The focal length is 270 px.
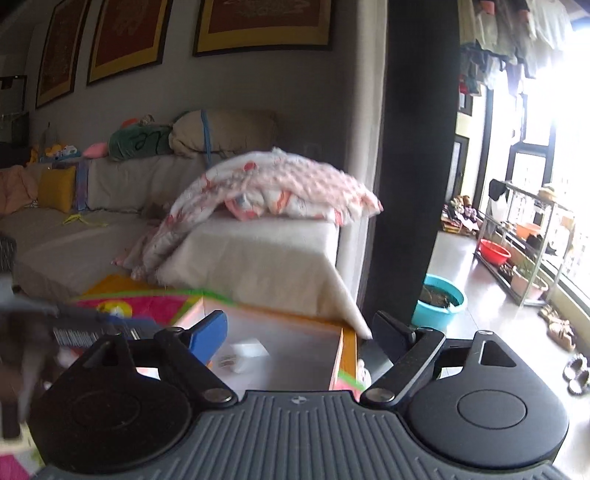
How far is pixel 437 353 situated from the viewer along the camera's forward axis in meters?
0.073

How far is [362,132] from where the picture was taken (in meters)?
0.657

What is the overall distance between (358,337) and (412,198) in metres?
0.589

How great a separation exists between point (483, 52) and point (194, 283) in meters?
2.068

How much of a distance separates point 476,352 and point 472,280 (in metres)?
2.150

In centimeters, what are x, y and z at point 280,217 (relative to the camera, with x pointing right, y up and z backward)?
(-3.3, 5.7, -50.0)

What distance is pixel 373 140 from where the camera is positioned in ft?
2.233

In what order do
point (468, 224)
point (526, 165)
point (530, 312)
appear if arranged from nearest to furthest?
point (530, 312)
point (526, 165)
point (468, 224)

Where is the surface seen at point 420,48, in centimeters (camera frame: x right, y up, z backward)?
(38.6, 63.1, -63.4)

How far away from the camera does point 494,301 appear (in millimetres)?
1525

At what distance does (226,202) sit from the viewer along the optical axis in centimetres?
46.9

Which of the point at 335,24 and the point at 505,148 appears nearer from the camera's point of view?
the point at 335,24

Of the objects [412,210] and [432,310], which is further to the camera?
[432,310]

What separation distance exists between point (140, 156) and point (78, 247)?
519 mm

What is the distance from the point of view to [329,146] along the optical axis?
3.594 feet

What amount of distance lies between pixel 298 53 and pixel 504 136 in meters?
2.587

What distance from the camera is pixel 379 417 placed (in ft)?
0.160

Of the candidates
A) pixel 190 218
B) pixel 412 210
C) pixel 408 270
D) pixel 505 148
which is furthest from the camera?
pixel 505 148

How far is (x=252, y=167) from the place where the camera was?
1.804ft

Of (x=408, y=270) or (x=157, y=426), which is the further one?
(x=408, y=270)

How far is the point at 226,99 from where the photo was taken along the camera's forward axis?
3.684 feet

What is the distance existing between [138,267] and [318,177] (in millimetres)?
451

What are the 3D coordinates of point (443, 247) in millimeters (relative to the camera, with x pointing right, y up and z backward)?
(1372, 19, -2366)
